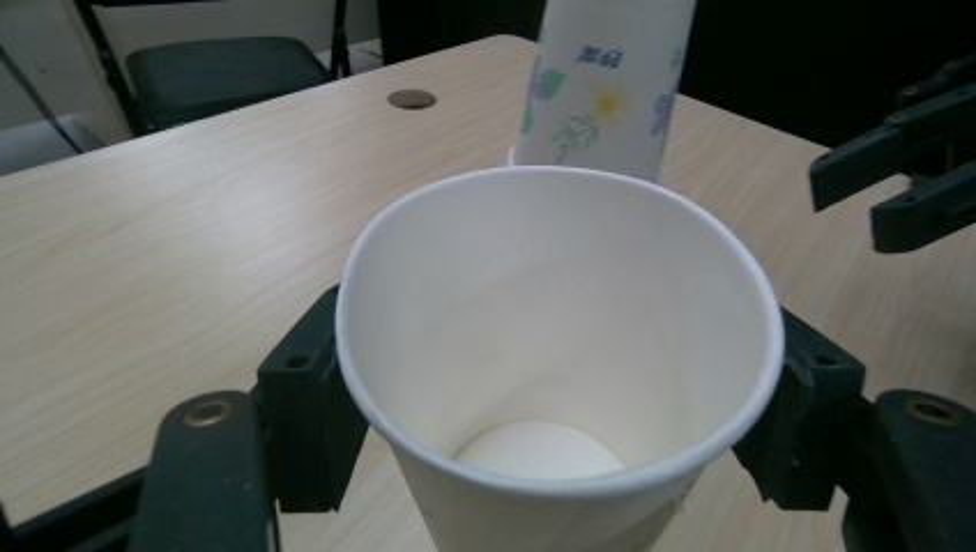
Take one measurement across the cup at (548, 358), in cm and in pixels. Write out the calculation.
True size ≈ 5.7 cm
Edge pixels: (339, 358), (783, 358)
Apparent size = 783 - 339 = 444 px
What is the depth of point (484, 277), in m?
0.10
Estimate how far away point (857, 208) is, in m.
0.42
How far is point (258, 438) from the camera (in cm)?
6.1
